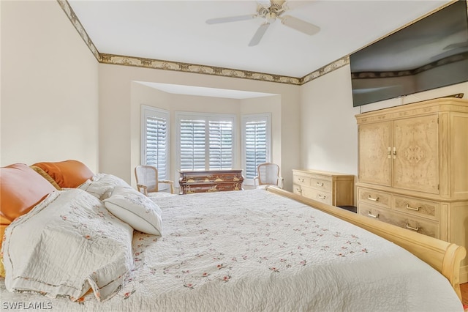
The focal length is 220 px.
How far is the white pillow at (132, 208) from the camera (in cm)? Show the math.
Edge pixels: (107, 197), (162, 233)
Real size ≈ 39.9 cm
Size in the image = √((162 - 107)² + (233 - 197)²) = 66 px
Distance from the camera = focal length · real size / size in the image = 220 · 39.9 / 66 = 133.0 cm
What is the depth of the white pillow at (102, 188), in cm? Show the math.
Edge pixels: (78, 188), (131, 186)
Real size ≈ 38.3 cm
Size in the image = √((131 - 78)² + (188 - 186)²) = 53 px
Distance from the camera = focal length · real size / size in the image = 220 · 38.3 / 53 = 159.0 cm
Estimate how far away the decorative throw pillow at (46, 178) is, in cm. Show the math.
Edge pixels: (32, 165), (61, 189)
Real size ≈ 26.0 cm
Size in the image = √((61 - 32)² + (189 - 165)²) = 38 px
Distance from the camera = focal length · real size / size in the image = 220 · 26.0 / 38 = 150.5 cm
